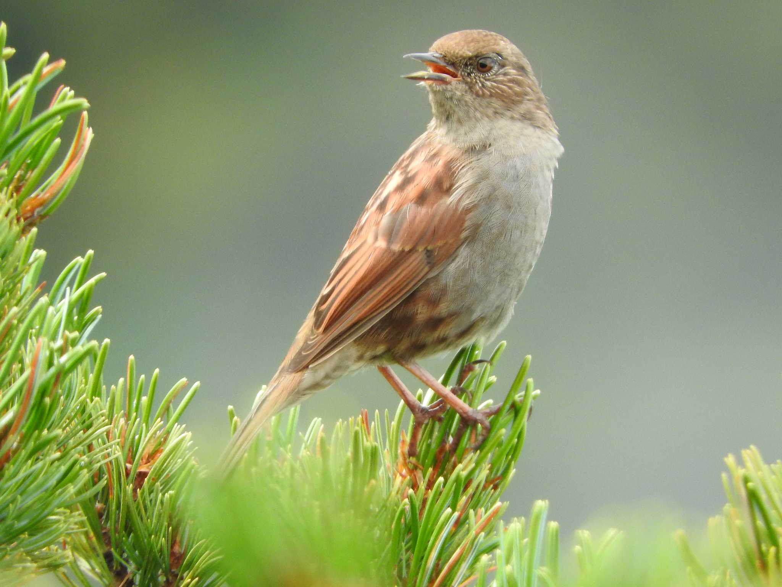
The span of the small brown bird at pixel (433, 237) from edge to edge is 4.7 centimetres.
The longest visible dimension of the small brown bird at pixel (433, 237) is 13.4 centimetres.
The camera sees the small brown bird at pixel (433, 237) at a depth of 33.5 centimetres.
